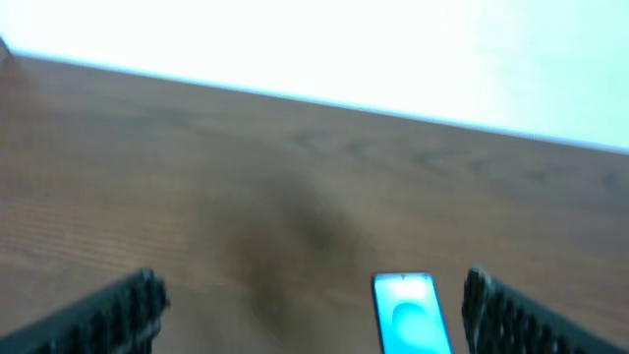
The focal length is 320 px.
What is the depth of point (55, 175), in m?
0.41
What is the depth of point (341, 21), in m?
0.45
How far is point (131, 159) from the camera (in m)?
0.44
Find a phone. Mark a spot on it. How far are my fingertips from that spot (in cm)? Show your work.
Where the fingertips would meet: pixel (314, 290), depth ≈ 9.5 cm
Phone: pixel (411, 324), depth ≈ 34.6 cm
Ahead = object depth − fingertip depth = 34.6 − 9.5 = 25.1 cm
Right of the fingertips ≈ 10.4 cm
Down from the fingertips ≈ 12.6 cm
Distance = √(ahead² + right² + down²) = √(25.1² + 10.4² + 12.6²) = 29.9 cm
